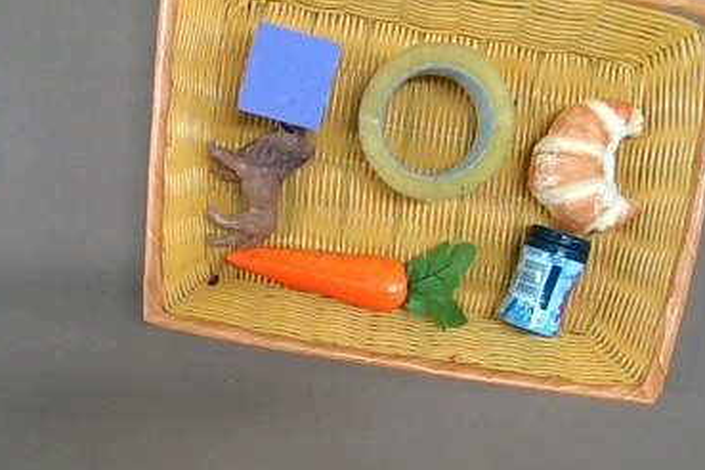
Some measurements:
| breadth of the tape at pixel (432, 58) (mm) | 111 |
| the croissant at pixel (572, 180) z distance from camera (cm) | 53.5 |
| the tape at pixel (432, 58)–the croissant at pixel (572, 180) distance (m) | 0.134 |
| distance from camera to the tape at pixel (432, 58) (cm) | 52.5 |
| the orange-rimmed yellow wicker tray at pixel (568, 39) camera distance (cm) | 54.3 |
